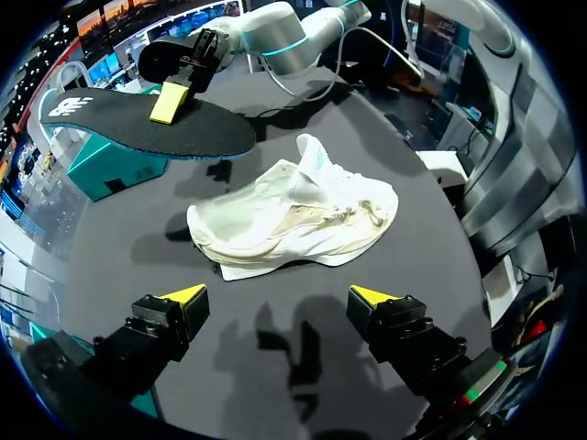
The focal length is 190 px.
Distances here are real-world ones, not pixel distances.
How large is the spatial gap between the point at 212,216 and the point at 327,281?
0.172m

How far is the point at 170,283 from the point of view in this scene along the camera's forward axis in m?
0.257

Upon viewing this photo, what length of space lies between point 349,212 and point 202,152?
0.169 metres

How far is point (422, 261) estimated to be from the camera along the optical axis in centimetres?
25.3

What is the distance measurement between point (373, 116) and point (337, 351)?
1.849ft

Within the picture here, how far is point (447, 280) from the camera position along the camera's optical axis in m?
0.230

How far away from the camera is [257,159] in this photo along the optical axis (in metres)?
0.381

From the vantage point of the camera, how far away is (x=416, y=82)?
2433 mm

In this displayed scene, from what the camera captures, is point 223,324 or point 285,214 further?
point 223,324

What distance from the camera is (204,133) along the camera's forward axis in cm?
14.9

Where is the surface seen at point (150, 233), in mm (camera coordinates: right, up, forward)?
(-258, -29, 306)

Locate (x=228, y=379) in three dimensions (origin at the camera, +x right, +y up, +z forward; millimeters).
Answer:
(-77, -218, 185)

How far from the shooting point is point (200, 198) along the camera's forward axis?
0.338 m

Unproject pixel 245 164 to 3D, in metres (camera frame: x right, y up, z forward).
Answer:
(-0.082, 0.108, 0.375)

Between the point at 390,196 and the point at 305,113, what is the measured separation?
0.352 metres

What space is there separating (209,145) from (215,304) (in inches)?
8.26

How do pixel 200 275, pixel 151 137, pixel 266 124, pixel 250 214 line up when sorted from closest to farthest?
pixel 151 137 → pixel 250 214 → pixel 200 275 → pixel 266 124

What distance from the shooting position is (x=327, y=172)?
18.2cm

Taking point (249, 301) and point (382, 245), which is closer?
point (249, 301)

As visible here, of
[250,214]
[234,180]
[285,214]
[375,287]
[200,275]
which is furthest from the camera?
[234,180]

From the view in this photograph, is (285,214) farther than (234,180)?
No

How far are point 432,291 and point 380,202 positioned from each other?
17.5cm

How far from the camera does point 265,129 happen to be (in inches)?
17.18
